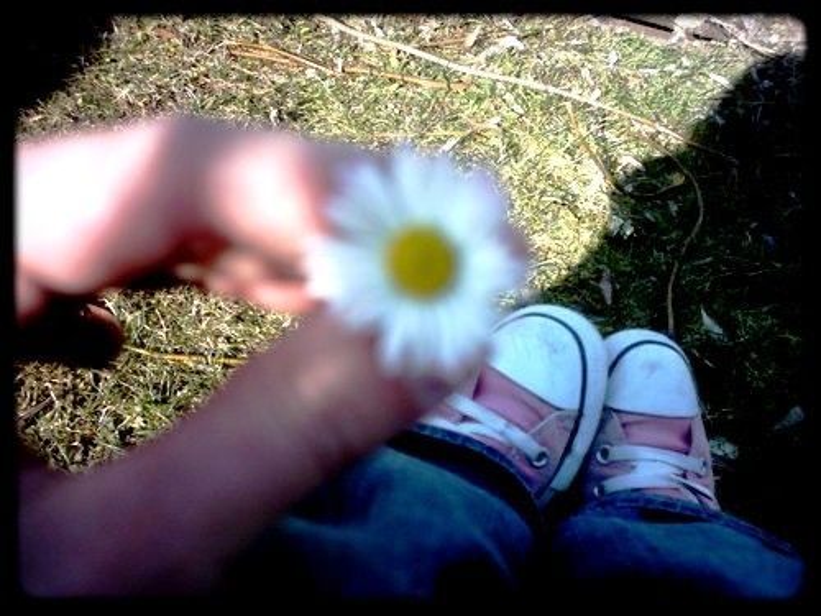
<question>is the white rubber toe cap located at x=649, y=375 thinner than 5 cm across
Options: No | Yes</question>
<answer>No</answer>
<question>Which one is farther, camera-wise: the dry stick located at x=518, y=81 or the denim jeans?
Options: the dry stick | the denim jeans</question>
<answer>the dry stick</answer>
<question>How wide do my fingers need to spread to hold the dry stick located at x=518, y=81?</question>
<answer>0.6 cm</answer>
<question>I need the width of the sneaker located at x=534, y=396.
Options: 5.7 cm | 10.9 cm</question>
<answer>10.9 cm</answer>
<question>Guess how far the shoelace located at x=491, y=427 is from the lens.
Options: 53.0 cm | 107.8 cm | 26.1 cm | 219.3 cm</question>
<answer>107.8 cm</answer>
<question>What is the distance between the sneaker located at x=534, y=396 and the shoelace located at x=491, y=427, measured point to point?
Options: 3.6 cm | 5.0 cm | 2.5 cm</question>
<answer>5.0 cm</answer>
